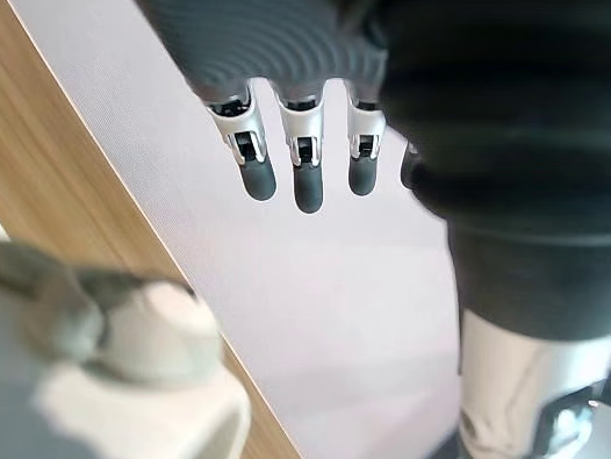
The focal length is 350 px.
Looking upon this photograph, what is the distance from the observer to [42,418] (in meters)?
0.122

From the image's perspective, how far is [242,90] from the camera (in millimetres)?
78

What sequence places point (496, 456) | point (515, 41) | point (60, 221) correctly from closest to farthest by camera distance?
point (515, 41) < point (496, 456) < point (60, 221)

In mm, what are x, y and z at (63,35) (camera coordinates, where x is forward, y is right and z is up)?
(139, -90, 71)

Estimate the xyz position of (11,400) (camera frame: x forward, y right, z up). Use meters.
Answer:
(0.119, -0.101, -0.059)

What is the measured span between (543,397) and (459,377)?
258mm

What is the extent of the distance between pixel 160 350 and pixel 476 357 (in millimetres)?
136

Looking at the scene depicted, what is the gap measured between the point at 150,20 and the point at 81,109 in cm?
10.3

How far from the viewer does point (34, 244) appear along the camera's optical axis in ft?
0.349

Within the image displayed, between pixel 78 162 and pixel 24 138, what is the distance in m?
0.014

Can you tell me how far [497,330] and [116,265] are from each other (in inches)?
4.76

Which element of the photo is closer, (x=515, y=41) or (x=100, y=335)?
(x=515, y=41)

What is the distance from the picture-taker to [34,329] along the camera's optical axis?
5.17 inches

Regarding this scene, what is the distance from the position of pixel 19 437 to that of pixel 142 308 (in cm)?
5.6

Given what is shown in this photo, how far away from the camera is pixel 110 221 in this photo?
12.5cm

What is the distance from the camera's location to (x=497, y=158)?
0.160 ft

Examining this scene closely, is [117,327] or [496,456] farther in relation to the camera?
[117,327]

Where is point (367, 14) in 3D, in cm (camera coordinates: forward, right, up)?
(5.0, 0.9, 2.9)

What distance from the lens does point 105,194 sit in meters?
0.124

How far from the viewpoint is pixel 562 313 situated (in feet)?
0.164

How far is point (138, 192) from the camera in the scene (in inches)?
5.96

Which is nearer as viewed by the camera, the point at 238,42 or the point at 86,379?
the point at 238,42

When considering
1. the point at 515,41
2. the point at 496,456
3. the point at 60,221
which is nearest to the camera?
the point at 515,41
